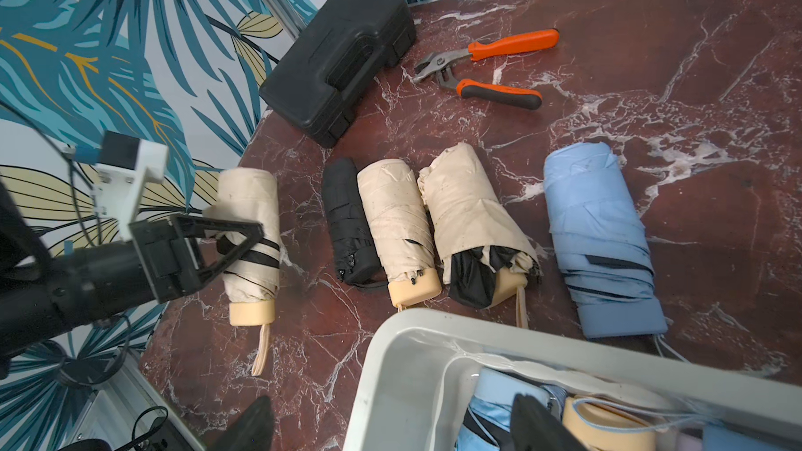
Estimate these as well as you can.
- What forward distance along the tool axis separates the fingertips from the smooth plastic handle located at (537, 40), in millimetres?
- 365 mm
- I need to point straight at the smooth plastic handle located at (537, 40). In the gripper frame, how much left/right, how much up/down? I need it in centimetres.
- right by 17.3 cm, up by 12.9 cm
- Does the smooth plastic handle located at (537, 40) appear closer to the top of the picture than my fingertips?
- yes
